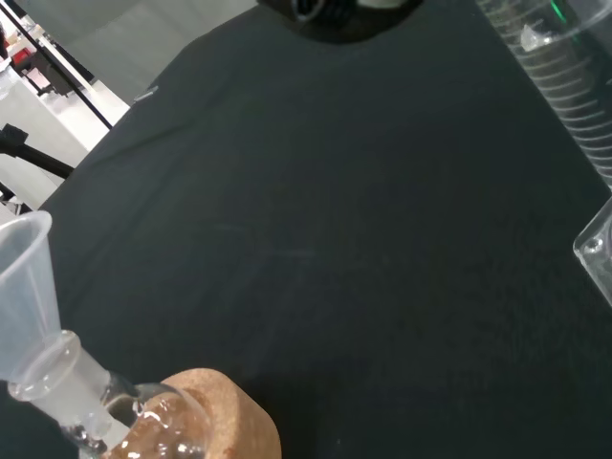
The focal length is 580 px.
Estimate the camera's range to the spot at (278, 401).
I'd estimate 25 cm.

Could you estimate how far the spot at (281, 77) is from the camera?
That's 57 cm.

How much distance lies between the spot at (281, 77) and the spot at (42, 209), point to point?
I get 33 cm.

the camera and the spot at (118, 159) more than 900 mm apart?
no

